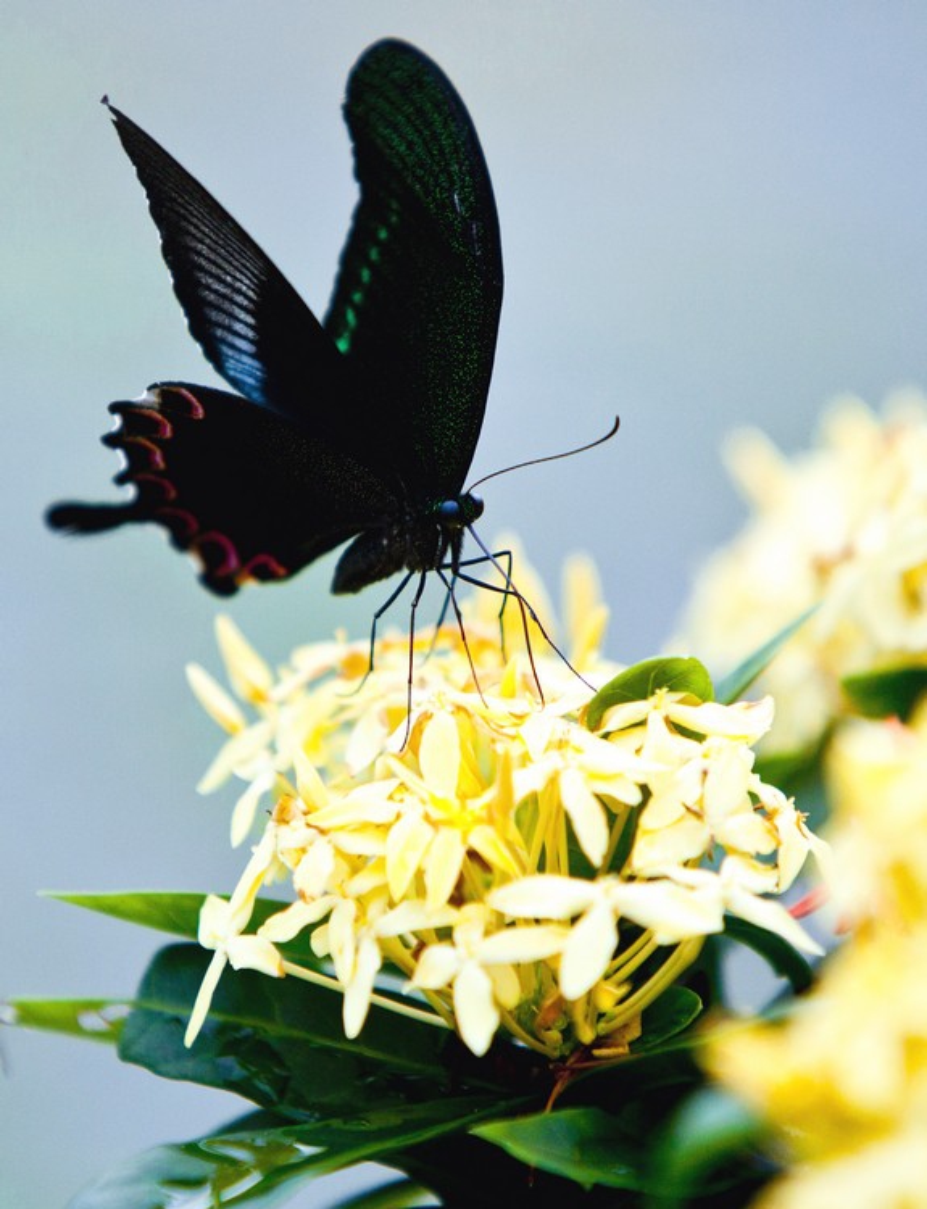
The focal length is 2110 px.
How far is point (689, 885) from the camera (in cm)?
20.1
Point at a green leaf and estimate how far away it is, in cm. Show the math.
Position in the image: (294, 1042)
Endpoints: (133, 1013), (516, 1084)
Size in pixels = √((516 - 133)² + (1084 - 1013)²) = 390 px
True size ≈ 4.2 cm
Distance from the camera = focal length · true size / size in pixels = 2110 · 4.2 / 390 = 22.7 cm
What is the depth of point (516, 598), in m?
0.270
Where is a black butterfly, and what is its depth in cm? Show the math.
Position in the image: (339, 374)
Endpoints: (228, 592), (440, 74)
Size in pixels = √((440 - 228)² + (592 - 74)²) = 560 px
True size ≈ 7.4 cm
Distance from the camera = focal length · true size / size in pixels = 2110 · 7.4 / 560 = 27.9 cm
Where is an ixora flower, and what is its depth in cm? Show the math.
Position in the image: (492, 829)
Endpoints: (202, 785), (802, 863)
Size in pixels = √((802 - 202)² + (863 - 785)²) = 605 px
True size ≈ 6.1 cm
Distance from the camera = focal length · true size / size in pixels = 2110 · 6.1 / 605 = 21.3 cm
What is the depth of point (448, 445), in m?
0.278
